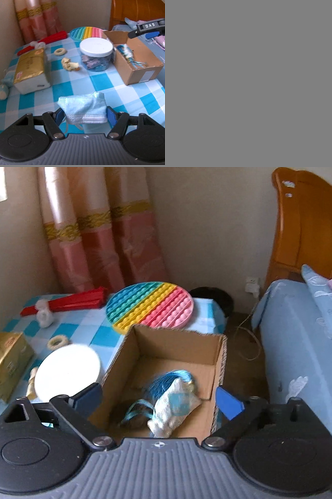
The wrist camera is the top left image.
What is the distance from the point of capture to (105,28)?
115.3 centimetres

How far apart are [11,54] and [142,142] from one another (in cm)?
55.8

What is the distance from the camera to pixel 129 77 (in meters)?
0.223

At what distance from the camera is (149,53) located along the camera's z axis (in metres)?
0.261

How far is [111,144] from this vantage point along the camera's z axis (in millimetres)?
49

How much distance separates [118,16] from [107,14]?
0.185 metres

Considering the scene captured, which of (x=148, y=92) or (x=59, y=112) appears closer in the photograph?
(x=59, y=112)

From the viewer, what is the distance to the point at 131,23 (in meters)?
0.834

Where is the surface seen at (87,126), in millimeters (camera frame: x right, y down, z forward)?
(10, 95, 189)

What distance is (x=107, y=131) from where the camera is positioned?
17.9 centimetres

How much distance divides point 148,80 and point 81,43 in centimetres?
24.0

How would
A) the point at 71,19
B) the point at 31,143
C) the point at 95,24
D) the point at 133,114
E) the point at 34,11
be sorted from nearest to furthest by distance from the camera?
the point at 31,143, the point at 133,114, the point at 34,11, the point at 71,19, the point at 95,24

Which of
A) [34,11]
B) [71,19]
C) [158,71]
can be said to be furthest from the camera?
[71,19]

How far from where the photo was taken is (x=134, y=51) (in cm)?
35.0

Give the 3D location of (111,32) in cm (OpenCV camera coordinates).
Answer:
(11.6, -20.6, 33.8)

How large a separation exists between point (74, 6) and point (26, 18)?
0.676 m

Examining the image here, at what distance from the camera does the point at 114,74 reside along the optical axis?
281 mm

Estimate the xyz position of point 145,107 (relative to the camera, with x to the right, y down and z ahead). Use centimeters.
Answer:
(16.7, 6.5, 20.6)

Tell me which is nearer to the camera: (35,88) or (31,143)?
(31,143)

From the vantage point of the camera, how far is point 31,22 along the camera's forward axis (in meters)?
0.432

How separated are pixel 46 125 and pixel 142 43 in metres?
0.377

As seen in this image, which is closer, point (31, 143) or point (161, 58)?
point (31, 143)

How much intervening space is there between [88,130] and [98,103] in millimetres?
91
